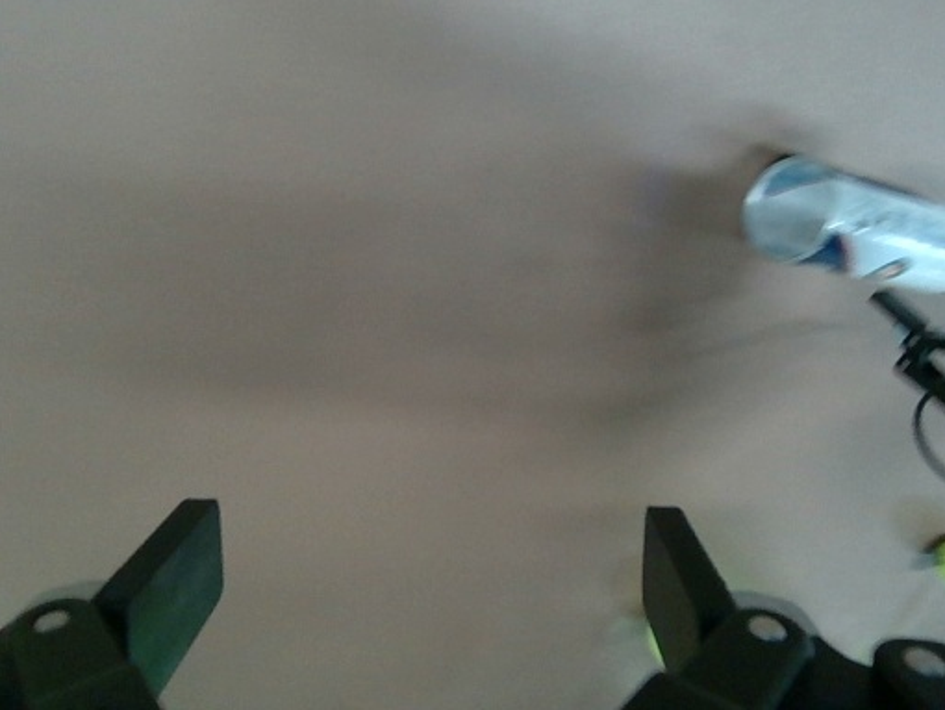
What's the approach-axis offset to the tennis can at [873, 232] from the fingertips? Tell me briefly.
Roughly 32.4 centimeters ahead of the tips.
Relative to the hand, does the tennis can at [873, 232] fall on the left or right? Tell me briefly.
Easy: right.
